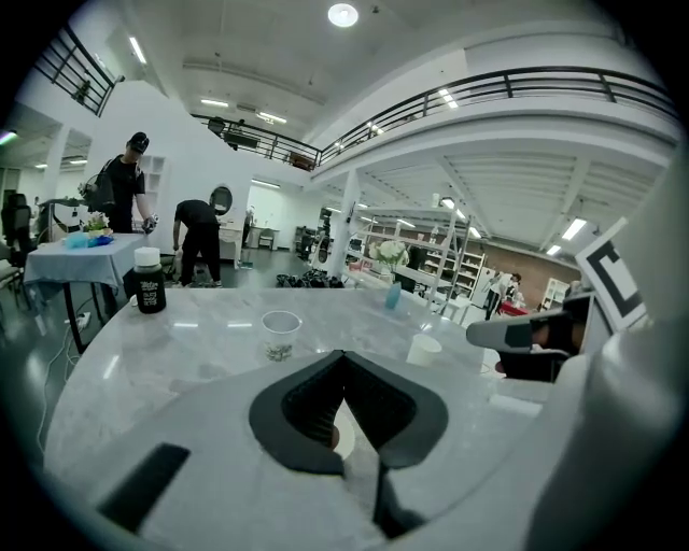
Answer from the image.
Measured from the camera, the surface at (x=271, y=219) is 500 centimetres away.
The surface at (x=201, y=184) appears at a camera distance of 221 centimetres.
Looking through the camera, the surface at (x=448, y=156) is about 197 centimetres away.
